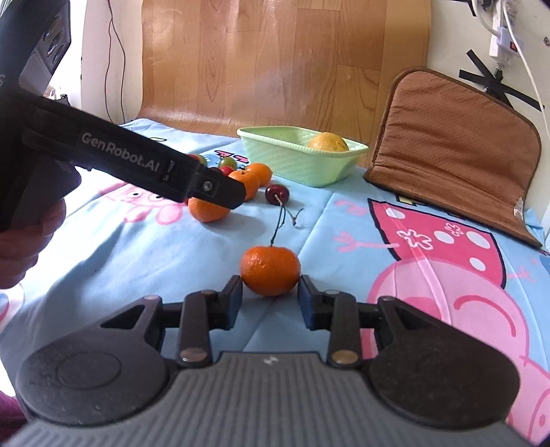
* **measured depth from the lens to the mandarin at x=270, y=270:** 0.134 m.
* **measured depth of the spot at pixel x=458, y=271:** 0.200 m.
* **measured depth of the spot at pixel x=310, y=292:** 0.106 m.
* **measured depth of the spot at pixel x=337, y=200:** 0.308 m.
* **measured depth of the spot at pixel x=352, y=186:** 0.359 m.
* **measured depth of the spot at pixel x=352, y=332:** 0.068 m.
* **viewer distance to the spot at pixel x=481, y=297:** 0.168 m.
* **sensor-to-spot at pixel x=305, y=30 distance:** 0.408 m.
